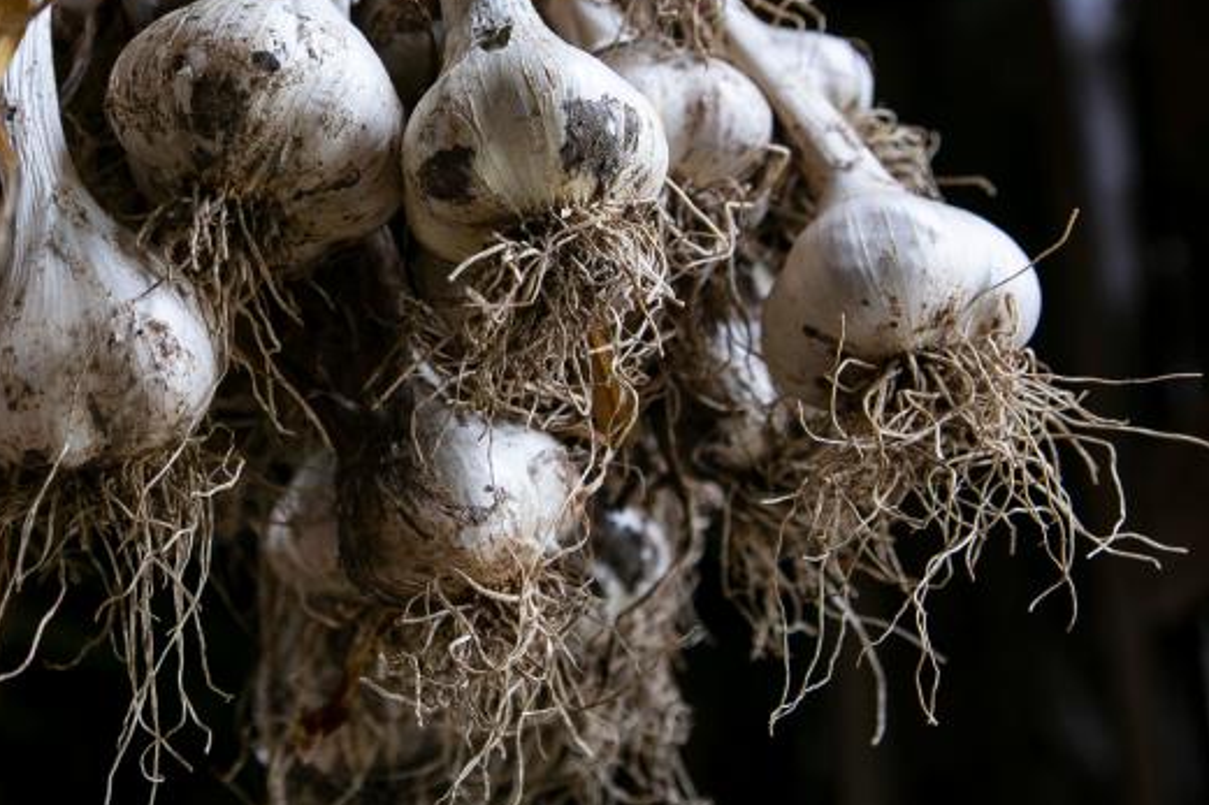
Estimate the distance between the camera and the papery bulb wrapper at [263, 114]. 56.5 centimeters
